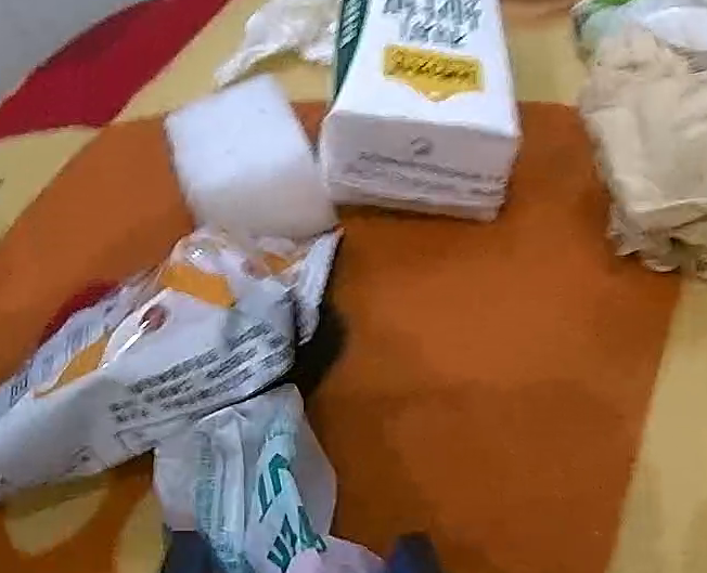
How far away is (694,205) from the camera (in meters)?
0.127

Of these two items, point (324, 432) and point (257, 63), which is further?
point (257, 63)

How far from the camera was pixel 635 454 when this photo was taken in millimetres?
126

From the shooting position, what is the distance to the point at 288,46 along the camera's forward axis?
27.0 cm

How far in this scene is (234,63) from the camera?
0.912ft

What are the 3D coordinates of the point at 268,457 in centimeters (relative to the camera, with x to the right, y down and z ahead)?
(-1.4, 2.9, 10.9)

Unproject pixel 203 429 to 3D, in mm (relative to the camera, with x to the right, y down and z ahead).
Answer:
(-27, 26, 117)

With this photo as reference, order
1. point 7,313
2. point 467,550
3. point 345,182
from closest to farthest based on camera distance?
point 467,550 < point 345,182 < point 7,313

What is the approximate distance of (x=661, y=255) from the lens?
15.2 cm

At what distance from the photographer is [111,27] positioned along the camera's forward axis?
404 mm

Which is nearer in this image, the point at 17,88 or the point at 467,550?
the point at 467,550

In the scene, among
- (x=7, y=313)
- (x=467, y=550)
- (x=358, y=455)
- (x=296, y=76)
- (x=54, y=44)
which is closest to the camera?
(x=467, y=550)

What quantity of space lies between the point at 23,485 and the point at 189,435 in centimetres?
3.8

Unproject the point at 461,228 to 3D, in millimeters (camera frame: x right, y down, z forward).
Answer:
(30, -16, 182)

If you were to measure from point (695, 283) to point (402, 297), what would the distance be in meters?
0.075

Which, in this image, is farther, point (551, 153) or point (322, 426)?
point (551, 153)

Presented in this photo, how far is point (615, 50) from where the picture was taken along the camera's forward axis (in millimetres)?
156

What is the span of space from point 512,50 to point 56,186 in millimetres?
196

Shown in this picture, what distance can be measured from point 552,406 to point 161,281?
8.5 cm

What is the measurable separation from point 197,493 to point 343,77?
0.109 metres

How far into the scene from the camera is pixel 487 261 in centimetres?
17.1

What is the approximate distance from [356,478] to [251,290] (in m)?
0.046

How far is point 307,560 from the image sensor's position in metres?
0.097
